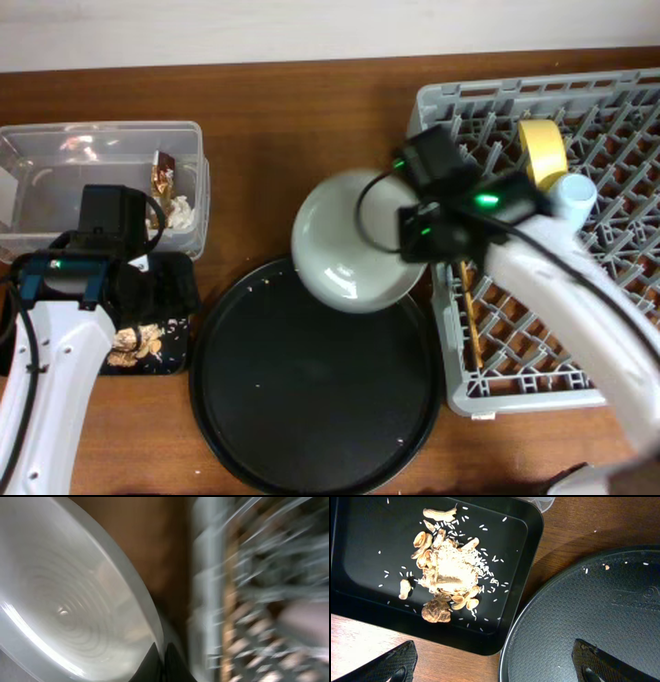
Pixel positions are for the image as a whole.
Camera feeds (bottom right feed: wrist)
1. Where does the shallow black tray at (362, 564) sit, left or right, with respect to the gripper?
left
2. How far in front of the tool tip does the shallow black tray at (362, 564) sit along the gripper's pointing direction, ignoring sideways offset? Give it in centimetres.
15.2 centimetres
